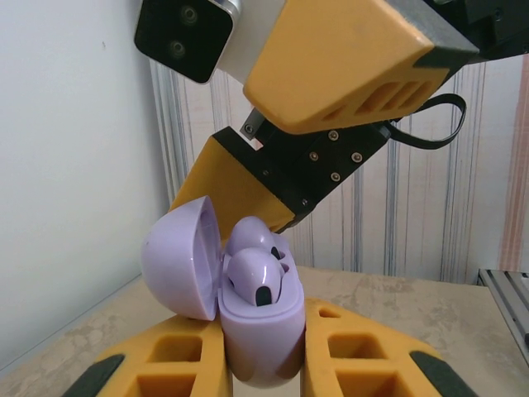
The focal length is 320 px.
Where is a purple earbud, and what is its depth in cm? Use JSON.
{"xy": [254, 269], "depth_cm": 7.1}
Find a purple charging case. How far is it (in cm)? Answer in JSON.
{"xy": [184, 260], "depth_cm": 6.6}
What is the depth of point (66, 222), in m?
0.663
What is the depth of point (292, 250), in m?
0.820
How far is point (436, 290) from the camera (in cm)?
60.7
